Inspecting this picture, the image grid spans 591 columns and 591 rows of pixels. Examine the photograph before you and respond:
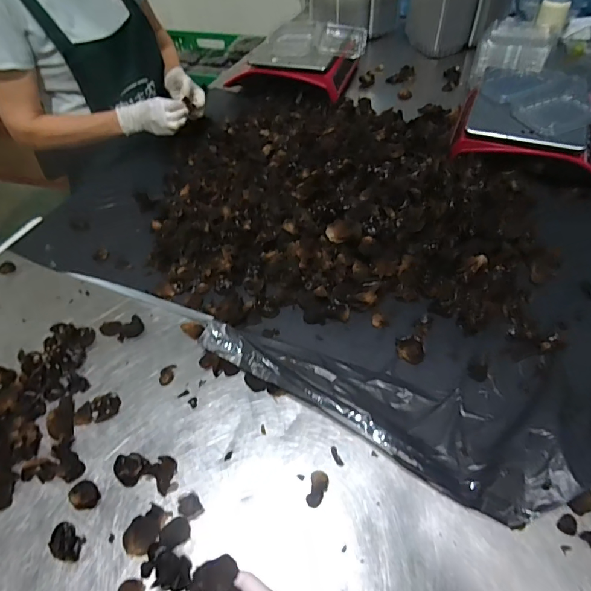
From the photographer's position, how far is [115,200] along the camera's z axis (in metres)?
0.92

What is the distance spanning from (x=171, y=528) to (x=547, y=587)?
16.79 inches

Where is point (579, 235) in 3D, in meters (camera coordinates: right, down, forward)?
(0.525, -0.112, 0.762)

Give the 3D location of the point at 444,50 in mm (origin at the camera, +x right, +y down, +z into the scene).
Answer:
(470, -778, 1299)

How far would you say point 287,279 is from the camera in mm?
725

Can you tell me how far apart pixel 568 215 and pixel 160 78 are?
96.6cm

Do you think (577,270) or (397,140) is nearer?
(577,270)

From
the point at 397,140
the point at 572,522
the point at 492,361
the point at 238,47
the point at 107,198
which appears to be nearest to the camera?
the point at 572,522

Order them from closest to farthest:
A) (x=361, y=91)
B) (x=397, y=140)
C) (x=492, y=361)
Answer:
(x=492, y=361)
(x=397, y=140)
(x=361, y=91)

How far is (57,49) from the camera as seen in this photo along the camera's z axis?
81.2cm

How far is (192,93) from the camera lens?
957mm

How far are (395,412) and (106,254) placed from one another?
60.5cm

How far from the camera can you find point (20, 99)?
83.2 centimetres

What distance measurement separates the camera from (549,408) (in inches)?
22.08

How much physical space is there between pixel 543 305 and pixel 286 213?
463 millimetres

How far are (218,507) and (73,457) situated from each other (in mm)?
217

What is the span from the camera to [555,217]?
2.548 ft

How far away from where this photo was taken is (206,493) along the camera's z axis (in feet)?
1.74

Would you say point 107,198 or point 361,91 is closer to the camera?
point 107,198

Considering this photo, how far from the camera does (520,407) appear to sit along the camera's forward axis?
0.57 meters

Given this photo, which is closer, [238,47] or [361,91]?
[361,91]

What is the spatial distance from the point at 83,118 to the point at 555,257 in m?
0.99

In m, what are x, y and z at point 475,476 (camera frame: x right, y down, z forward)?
(0.224, 0.224, 0.514)
